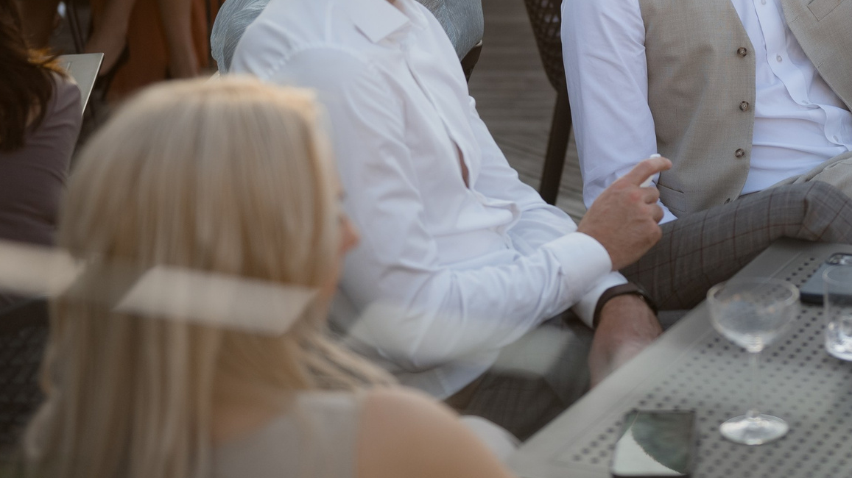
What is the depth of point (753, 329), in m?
2.476
